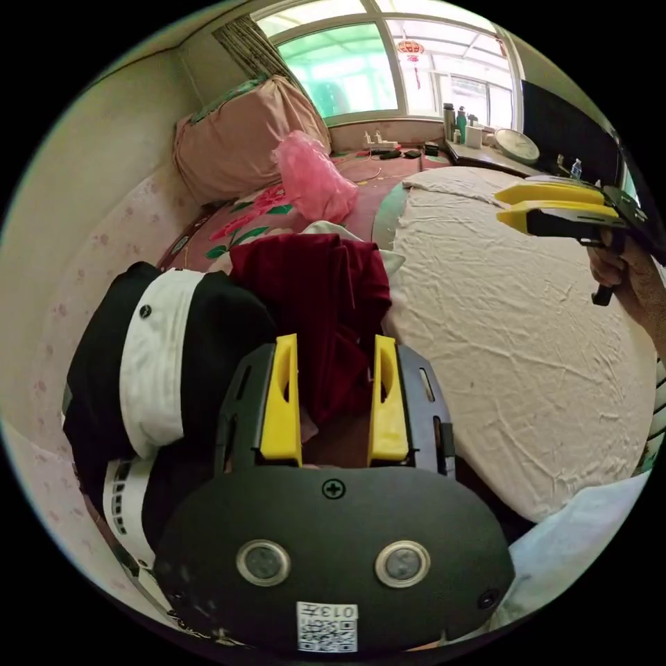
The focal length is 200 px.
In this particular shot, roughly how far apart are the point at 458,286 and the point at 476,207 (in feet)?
1.16

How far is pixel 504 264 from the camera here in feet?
0.97

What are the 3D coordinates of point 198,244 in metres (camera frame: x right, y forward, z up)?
(-0.950, 1.053, 0.645)

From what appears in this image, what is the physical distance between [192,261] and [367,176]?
111.5 cm

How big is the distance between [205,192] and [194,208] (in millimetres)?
204

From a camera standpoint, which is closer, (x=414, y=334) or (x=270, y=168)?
(x=414, y=334)

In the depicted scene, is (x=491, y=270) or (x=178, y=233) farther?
(x=178, y=233)

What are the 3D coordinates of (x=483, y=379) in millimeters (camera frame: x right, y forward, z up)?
(210, 227, -58)

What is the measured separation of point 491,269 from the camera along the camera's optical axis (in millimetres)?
299

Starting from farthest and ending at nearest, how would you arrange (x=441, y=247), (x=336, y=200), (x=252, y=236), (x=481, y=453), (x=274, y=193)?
1. (x=274, y=193)
2. (x=252, y=236)
3. (x=336, y=200)
4. (x=441, y=247)
5. (x=481, y=453)

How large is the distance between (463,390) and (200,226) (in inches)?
76.18

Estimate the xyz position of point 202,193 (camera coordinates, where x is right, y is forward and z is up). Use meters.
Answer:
(-1.190, 1.204, 1.297)

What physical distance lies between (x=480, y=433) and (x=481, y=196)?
67.7 centimetres

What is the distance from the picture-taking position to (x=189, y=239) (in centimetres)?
118.1

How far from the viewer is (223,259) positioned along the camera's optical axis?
81.4cm

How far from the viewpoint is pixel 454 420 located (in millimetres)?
216

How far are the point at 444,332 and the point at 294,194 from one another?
0.69m

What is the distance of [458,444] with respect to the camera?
0.661ft

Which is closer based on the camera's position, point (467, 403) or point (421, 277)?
point (467, 403)

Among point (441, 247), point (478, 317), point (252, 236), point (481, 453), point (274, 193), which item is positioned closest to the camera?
point (481, 453)

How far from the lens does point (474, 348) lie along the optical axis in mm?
249

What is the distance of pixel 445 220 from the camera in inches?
15.35

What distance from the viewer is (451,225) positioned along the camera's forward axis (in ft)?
1.24
